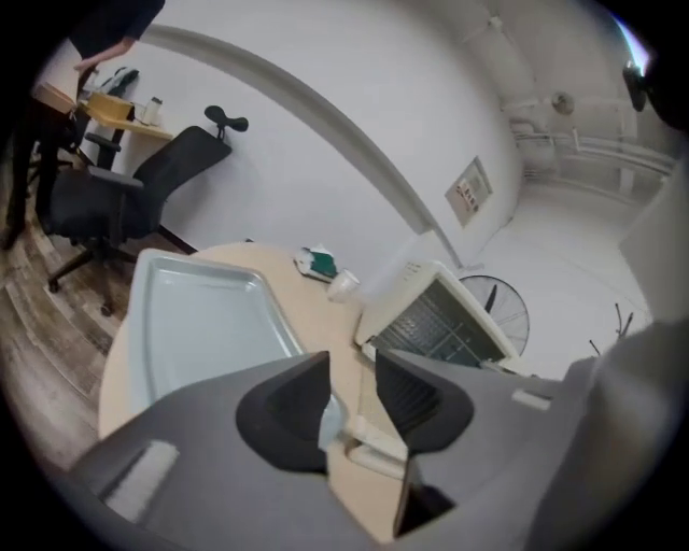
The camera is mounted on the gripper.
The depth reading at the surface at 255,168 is 88 centimetres.
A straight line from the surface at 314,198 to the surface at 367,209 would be 40 centimetres long.
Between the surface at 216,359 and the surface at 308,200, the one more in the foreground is the surface at 216,359.
